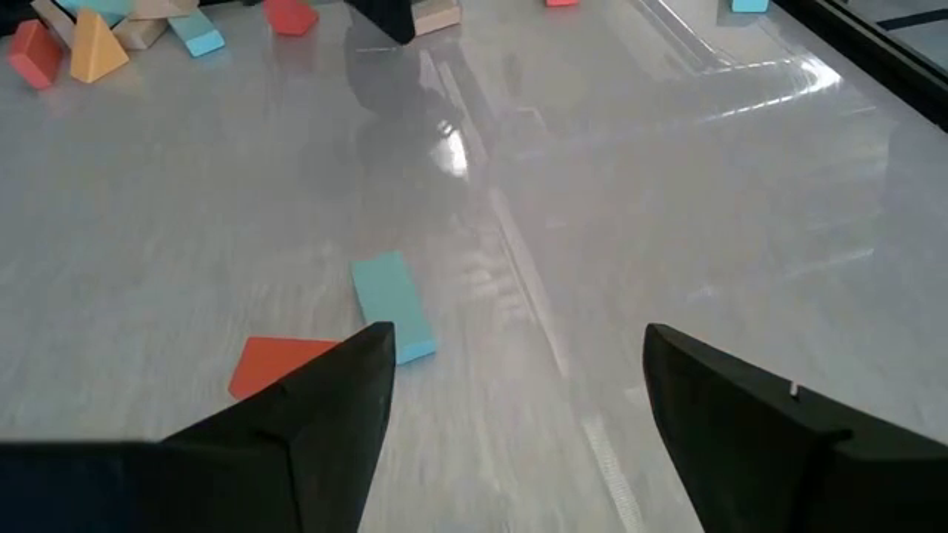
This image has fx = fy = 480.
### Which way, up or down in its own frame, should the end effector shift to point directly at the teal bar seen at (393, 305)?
To aim directly at the teal bar seen at (393, 305), the end effector must shift, in its own frame, down.

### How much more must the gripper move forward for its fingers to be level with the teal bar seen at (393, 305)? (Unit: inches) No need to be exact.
Estimated 5in.

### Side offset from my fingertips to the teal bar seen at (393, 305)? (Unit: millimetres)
52mm to the left to line up with the teal bar seen at (393, 305).

